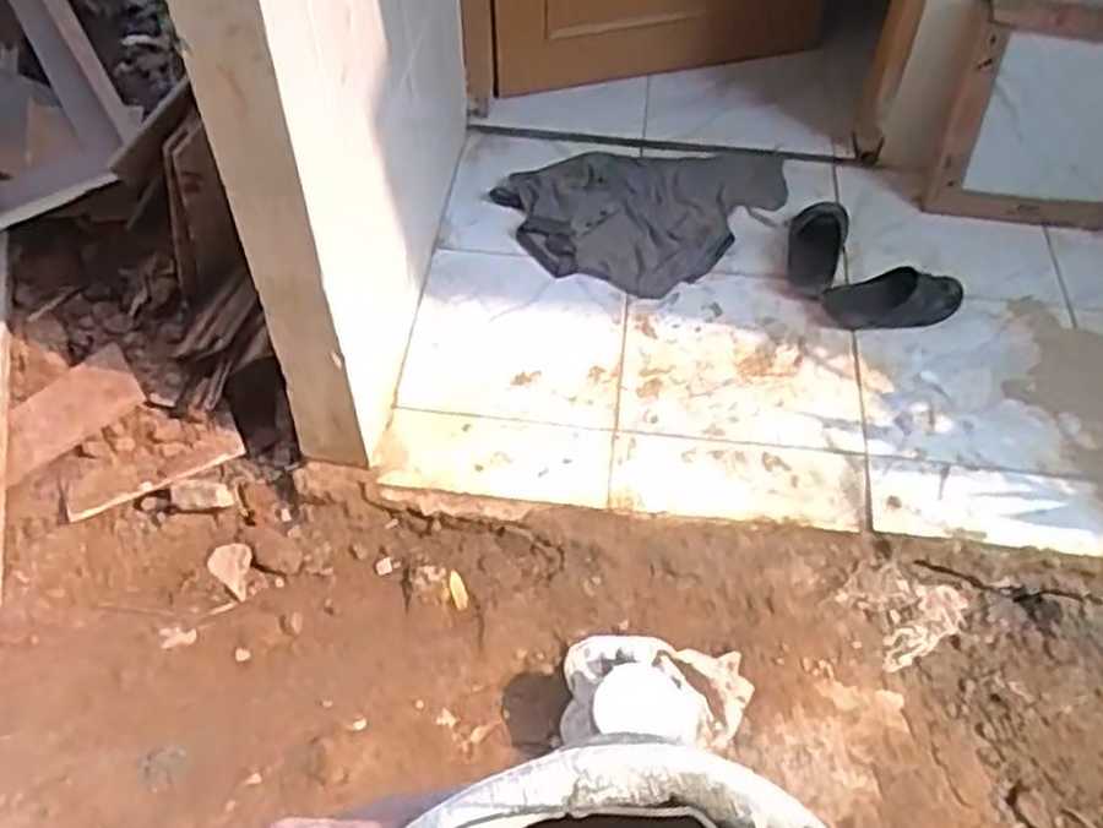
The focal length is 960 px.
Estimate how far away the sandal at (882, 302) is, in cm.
174.2
